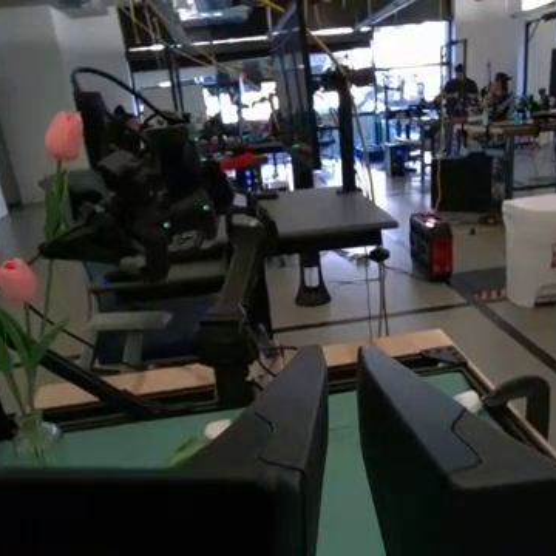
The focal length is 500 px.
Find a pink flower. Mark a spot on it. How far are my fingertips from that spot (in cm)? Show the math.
Where the fingertips would meet: at (344, 365), depth: about 10.9 cm
Pink flower: at (16, 275), depth: about 49.2 cm
Ahead = object depth - fingertip depth = 49.2 - 10.9 = 38.3 cm
Right of the fingertips: about -28.5 cm
Down from the fingertips: about -2.3 cm
Straight-line distance = sqrt(ahead^2 + right^2 + down^2) = sqrt(38.3^2 + (-28.5)^2 + (-2.3)^2) = 47.8 cm
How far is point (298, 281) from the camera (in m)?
3.72
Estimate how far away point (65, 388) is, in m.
0.85
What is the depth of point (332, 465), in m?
0.65
